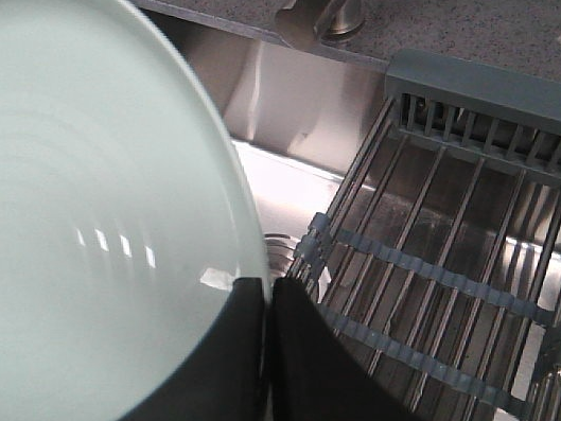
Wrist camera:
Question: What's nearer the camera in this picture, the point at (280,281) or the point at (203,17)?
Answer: The point at (280,281)

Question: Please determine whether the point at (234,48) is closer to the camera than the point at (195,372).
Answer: No

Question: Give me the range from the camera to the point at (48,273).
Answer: 6.2 in

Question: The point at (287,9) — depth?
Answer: 15.9 in

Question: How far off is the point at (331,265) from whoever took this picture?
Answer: 17.7 in

